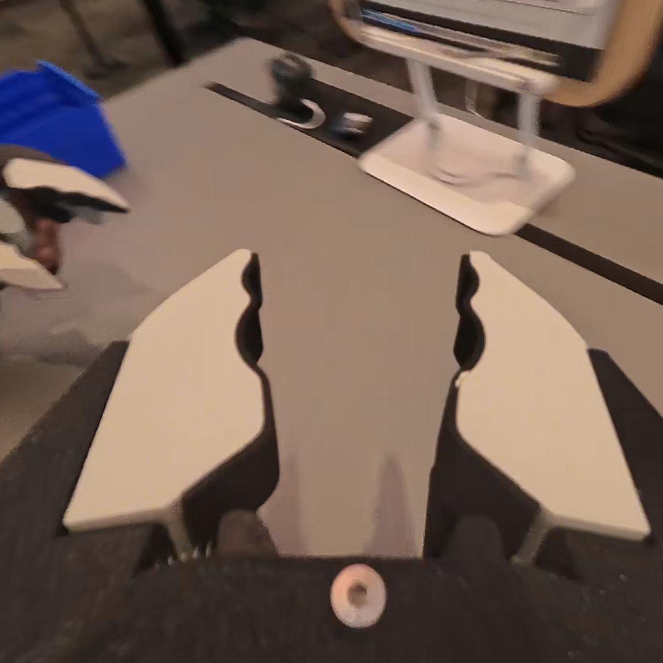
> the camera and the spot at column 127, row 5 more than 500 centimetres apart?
No
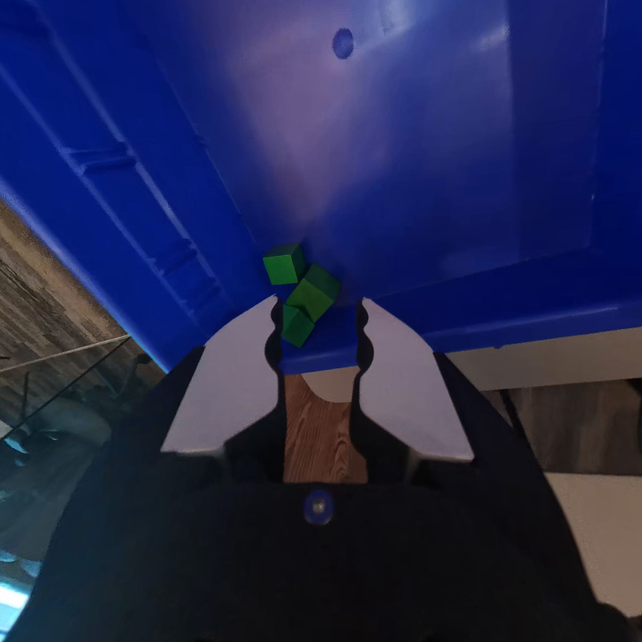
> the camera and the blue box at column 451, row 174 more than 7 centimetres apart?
Yes
